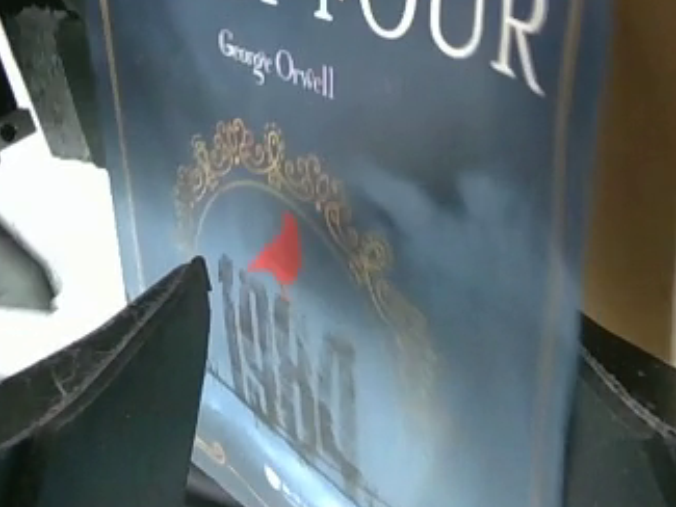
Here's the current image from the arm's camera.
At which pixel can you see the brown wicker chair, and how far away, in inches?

I'd need a view that shows the brown wicker chair, and this one doesn't.

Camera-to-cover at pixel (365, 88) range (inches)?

approximately 4.6 inches

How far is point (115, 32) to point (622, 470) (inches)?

approximately 5.4 inches

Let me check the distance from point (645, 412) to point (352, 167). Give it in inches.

approximately 2.3 inches

